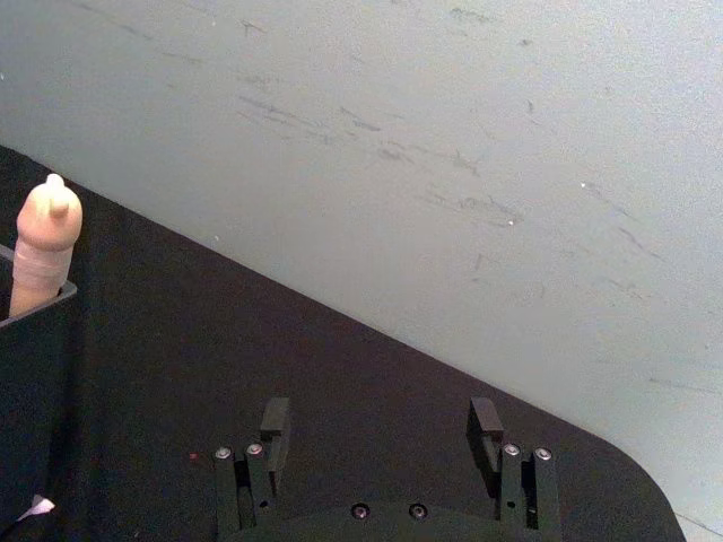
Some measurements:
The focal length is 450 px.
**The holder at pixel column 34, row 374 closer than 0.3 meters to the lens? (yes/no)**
yes

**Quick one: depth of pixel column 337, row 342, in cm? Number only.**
40.4

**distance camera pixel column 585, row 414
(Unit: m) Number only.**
0.427

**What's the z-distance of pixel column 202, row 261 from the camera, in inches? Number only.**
17.3

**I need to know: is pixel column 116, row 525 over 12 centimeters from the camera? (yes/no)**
yes

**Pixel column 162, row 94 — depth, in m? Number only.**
0.431

